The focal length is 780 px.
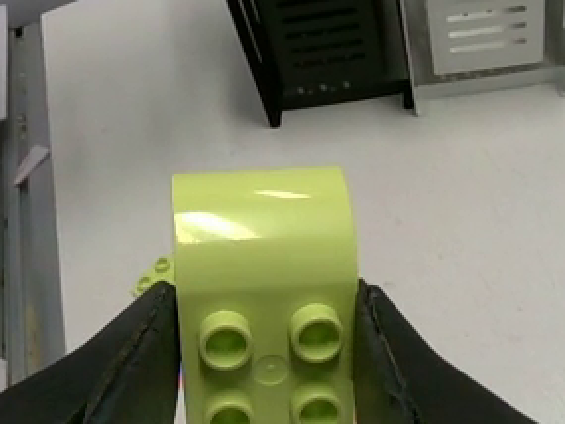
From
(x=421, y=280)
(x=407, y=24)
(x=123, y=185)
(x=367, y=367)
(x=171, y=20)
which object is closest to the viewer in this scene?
(x=367, y=367)

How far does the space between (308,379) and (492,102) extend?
446mm

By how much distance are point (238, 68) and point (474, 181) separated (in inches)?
9.19

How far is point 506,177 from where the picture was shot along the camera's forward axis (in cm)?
50.0

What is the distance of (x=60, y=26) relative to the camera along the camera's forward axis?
0.753 metres

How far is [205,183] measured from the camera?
0.139 m

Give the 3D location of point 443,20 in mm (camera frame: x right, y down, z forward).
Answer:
(104, -124, 502)

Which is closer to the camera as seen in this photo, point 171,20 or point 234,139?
point 234,139

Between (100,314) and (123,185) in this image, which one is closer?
(100,314)

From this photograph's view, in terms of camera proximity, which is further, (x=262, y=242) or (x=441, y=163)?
(x=441, y=163)

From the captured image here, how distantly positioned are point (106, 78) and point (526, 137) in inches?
14.20

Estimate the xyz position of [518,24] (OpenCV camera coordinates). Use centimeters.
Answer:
(15.4, -12.2, 50.2)

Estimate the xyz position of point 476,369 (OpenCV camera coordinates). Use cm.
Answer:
(10.6, 8.6, 41.8)

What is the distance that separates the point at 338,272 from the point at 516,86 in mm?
452

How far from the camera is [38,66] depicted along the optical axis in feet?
2.379

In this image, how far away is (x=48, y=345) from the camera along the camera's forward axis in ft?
1.659

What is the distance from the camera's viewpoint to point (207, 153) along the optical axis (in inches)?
22.96

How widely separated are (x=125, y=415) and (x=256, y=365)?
0.041 metres

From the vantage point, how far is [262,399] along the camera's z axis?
0.141 meters

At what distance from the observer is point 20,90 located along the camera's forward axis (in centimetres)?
70.7

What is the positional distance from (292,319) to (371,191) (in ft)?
1.278

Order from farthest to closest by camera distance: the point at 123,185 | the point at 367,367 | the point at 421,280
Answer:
the point at 123,185, the point at 421,280, the point at 367,367

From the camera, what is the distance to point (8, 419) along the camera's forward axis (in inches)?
3.32
